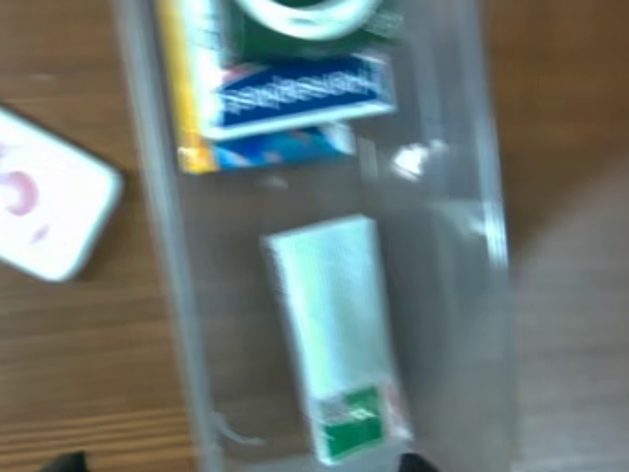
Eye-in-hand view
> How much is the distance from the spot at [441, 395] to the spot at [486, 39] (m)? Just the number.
0.204
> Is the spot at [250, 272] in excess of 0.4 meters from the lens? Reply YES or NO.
NO
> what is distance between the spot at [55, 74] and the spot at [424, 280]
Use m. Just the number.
0.225
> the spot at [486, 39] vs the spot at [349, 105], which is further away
spot at [486, 39]
